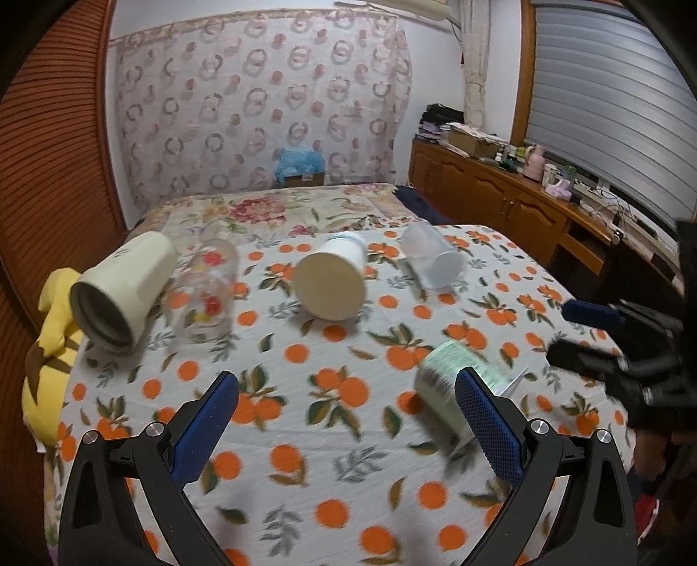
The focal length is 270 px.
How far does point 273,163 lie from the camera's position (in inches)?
72.19

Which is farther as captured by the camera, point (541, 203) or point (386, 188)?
point (386, 188)

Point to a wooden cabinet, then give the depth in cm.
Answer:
[523, 205], 117.8 cm

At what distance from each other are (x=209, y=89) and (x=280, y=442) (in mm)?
2148

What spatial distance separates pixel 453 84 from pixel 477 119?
1.677ft

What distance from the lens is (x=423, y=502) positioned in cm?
13.3

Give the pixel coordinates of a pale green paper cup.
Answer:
[453,388]

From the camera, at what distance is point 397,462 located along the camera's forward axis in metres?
0.157

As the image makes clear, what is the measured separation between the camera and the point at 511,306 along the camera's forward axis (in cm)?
29.2

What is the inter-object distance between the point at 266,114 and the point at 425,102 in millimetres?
1325

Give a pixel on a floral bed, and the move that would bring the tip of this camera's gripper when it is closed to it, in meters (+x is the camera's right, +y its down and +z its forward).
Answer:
(279,209), offset (-0.308, -0.422, 1.001)

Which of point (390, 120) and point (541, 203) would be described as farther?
point (390, 120)

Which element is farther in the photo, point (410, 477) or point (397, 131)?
point (397, 131)

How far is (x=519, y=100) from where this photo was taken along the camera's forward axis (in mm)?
1233

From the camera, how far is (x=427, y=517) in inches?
4.90

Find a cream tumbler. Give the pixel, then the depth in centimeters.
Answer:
(122, 292), 17.2 centimeters

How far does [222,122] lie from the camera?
1.495m

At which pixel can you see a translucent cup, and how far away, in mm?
[431,257], 276 mm

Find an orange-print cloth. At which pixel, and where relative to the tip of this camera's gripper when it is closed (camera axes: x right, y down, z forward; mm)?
(305,383), offset (-34, 35, 73)

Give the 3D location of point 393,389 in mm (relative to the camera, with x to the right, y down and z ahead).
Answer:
(36, 75, 205)

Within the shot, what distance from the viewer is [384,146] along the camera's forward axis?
195.0 cm

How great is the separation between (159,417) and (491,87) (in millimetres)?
2530

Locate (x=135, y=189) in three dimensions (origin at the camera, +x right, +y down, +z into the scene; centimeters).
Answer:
(-169.2, -84.9, 149.7)
